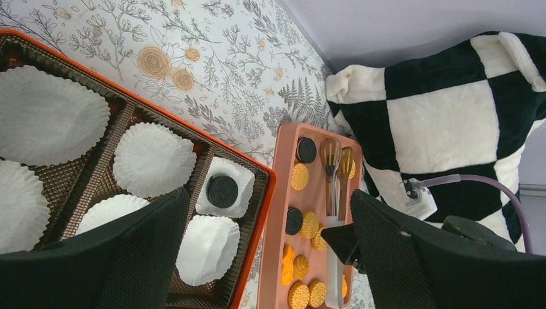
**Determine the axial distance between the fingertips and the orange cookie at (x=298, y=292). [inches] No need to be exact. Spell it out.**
Two inches.

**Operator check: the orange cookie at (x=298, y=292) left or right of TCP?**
Right.

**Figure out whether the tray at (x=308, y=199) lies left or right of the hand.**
Right.

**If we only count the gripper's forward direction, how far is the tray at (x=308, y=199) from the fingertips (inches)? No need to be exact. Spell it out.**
Seven inches.

